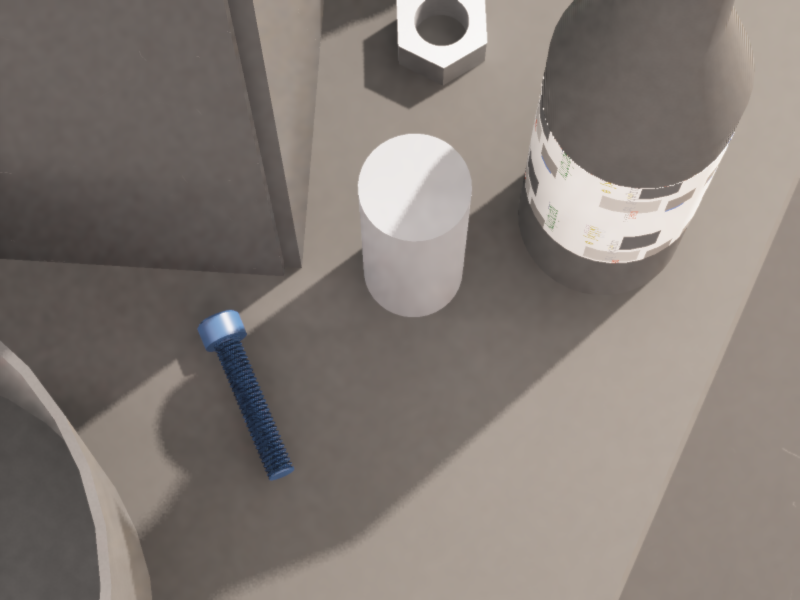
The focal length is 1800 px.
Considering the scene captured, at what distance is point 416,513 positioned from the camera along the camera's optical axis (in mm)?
624

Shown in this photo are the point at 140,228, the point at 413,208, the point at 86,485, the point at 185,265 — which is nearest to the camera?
the point at 86,485

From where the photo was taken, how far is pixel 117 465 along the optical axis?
0.63 m

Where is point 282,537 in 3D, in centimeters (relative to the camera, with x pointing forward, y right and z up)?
(62.2, -4.1, -8.2)

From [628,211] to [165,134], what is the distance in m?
0.14

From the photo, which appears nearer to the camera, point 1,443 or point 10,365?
point 10,365

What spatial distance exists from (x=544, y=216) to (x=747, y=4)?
0.14 m

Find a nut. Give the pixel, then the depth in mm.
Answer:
[440, 57], 653 mm

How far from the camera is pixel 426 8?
66.7 cm

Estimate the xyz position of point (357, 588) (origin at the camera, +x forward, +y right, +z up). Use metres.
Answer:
(0.617, -0.015, -0.099)

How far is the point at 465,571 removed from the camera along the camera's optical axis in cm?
61.9

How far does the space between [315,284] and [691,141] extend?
0.601ft

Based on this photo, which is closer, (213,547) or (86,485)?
(86,485)

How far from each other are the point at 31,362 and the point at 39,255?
38 millimetres

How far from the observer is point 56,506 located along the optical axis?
2.038ft

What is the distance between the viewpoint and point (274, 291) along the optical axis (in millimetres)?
646

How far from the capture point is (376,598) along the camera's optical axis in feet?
2.02

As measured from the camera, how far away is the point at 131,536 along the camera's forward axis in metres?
0.59

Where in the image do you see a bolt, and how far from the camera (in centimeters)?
[246,389], 62.4 centimeters
